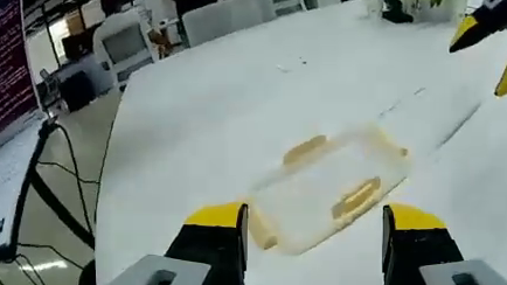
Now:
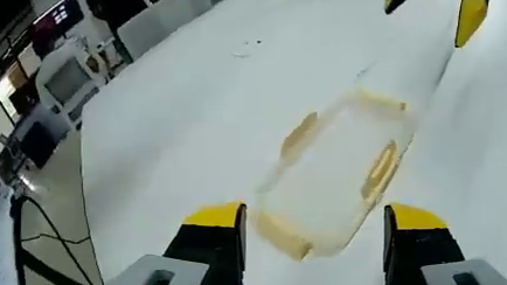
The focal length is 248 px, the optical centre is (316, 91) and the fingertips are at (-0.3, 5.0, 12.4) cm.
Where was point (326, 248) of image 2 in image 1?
[290, 249]
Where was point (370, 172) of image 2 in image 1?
[345, 198]
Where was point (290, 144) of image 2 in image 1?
[295, 154]
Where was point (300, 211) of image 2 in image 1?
[280, 213]
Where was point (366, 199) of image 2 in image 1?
[336, 219]
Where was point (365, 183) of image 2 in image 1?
[337, 206]
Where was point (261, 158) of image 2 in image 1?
[265, 160]
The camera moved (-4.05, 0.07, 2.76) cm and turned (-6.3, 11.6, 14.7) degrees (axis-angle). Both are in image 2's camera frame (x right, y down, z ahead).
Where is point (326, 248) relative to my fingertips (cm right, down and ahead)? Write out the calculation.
In image 1: (290, 249)
Lens distortion: large, but it mostly cancels out here
Corrected for the turn = (290, 249) rotated by (6.3, -11.6, -14.7) degrees = (278, 224)
Shift in x = 278 - 326 = -48 px
Pixels from centre = 278 - 316 = -38 px
Depth = (focal length * move right - pixels from centre * move ahead) / shift = (248 * (-4.05) - (-38) * 2.76) / (-48) = (-1004.4 - (-104.88)) / (-48) = -899.52 / (-48) = 18.7 cm
Right of the camera: about 0.8 cm
Down from the camera: about 13.8 cm
Offset = (right, down, depth) - fingertips = (0.8, 13.8, 18.7) - (-0.3, 5.0, 12.4) = (1.1, 8.8, 6.3) cm
If I closed now, would that point be between the fingertips? no
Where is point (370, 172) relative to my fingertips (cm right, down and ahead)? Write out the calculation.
In image 1: (345, 198)
Lens distortion: small
Corrected for the turn = (345, 198) rotated by (6.3, -11.6, -14.7) degrees = (316, 162)
Shift in x = 316 - 370 = -54 px
Pixels from centre = 316 - 316 = 0 px
Depth = (focal length * move right - pixels from centre * move ahead) / shift = (248 * (-4.05) - 0 * 2.76) / (-54) = (-1004.4 - 0) / (-54) = -1004.4 / (-54) = 18.6 cm
Right of the camera: about 4.3 cm
Down from the camera: about 6.4 cm
Offset = (right, down, depth) - fingertips = (4.3, 6.4, 18.6) - (-0.3, 5.0, 12.4) = (4.6, 1.4, 6.2) cm
If I closed now, would that point be between the fingertips? no
